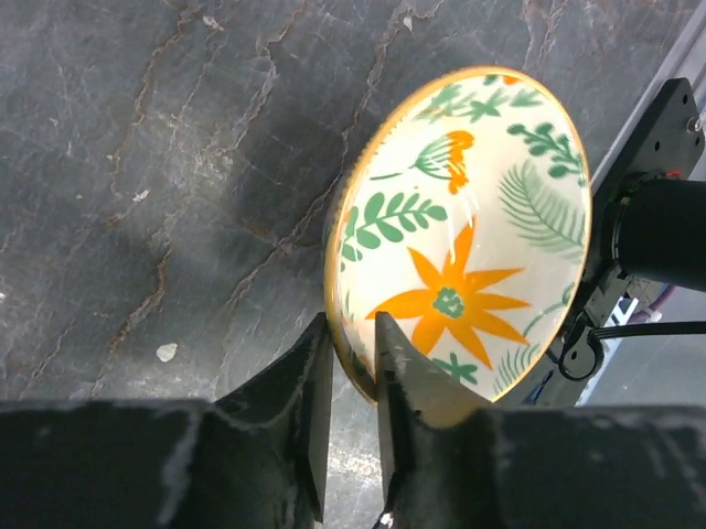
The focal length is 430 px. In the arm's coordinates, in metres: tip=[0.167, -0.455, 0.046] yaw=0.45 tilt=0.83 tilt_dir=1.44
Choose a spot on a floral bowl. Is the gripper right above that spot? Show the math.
Floral bowl: pixel (459, 223)
Spot straight below the gripper: (311, 296)
Gap right in the image ≈ 0.059 m
Gap up in the image ≈ 0.028 m
Image right, in the arm's axes = (cos(yaw), sin(yaw)) = (cos(0.45), sin(0.45)) = (0.900, 0.435)
Image up, in the arm's axes = (-sin(yaw), cos(yaw)) = (-0.435, 0.900)
Move = gap right × image right + gap up × image up = 0.059 × (0.900, 0.435) + 0.028 × (-0.435, 0.900) = (0.041, 0.051) m
Goal = tip + move = (0.167, -0.455) + (0.041, 0.051) = (0.208, -0.404) m
Distance to move = √(0.041² + 0.051²) = 0.065 m
Lined up (within 0.02 m)? 0.065 ≥ 0.02, so no
